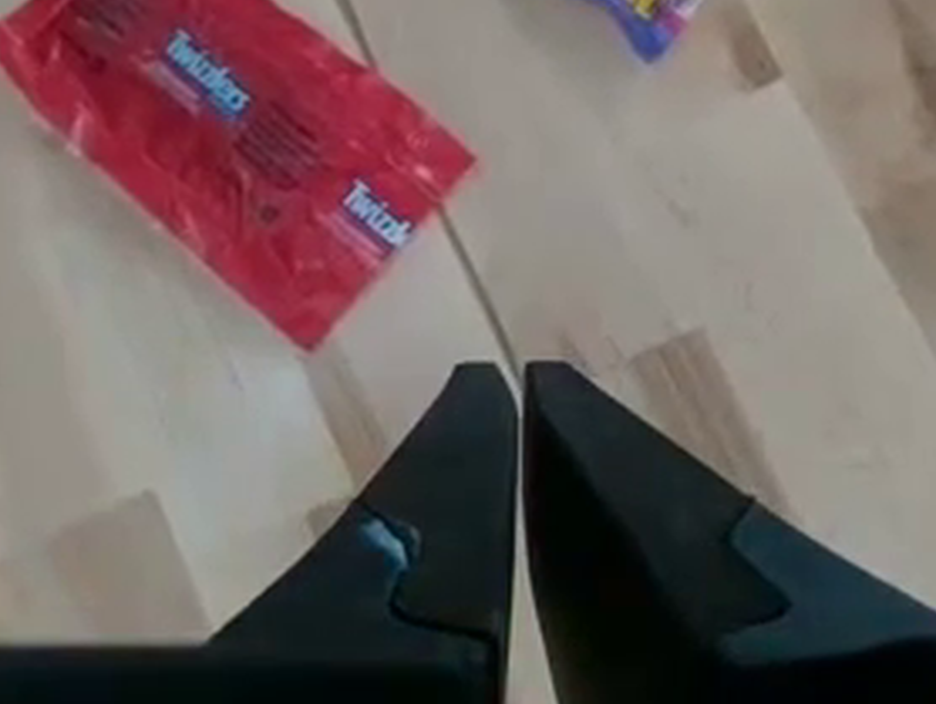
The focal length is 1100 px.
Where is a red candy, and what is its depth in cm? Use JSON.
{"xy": [254, 136], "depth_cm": 25.9}
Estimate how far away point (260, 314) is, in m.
0.259
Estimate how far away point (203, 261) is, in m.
0.258
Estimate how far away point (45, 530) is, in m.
0.257
